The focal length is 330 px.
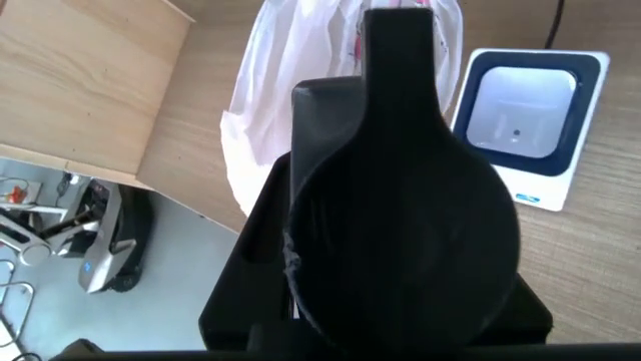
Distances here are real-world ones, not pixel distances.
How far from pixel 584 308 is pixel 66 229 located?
2036mm

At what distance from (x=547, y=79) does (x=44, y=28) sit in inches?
25.48

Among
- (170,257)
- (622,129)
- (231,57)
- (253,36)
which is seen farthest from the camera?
(170,257)

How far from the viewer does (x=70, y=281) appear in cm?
214.0

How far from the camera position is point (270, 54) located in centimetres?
40.2

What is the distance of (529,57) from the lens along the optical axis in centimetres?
25.3

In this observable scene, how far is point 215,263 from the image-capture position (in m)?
1.502

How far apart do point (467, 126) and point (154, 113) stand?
58.2 cm

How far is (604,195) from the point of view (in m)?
0.264

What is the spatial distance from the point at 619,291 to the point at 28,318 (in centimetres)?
324.0

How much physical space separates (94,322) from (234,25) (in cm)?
206.6

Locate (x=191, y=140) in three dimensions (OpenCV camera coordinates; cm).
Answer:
(-22.2, -6.8, 56.9)

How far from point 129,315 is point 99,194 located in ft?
2.175

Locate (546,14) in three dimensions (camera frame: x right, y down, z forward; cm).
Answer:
(22.1, -16.1, 31.7)

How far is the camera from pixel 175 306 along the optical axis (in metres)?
1.564

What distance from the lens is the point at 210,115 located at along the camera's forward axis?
0.557 m

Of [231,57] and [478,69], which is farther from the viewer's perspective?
[231,57]

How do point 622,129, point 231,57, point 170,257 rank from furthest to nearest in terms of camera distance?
1. point 170,257
2. point 231,57
3. point 622,129

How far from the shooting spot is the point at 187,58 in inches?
24.90

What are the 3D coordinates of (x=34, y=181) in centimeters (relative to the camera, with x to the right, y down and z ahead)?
(-225.9, 0.8, 257.5)

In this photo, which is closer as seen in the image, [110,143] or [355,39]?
[355,39]

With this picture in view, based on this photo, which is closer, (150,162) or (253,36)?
(253,36)

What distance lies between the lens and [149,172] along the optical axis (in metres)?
0.618
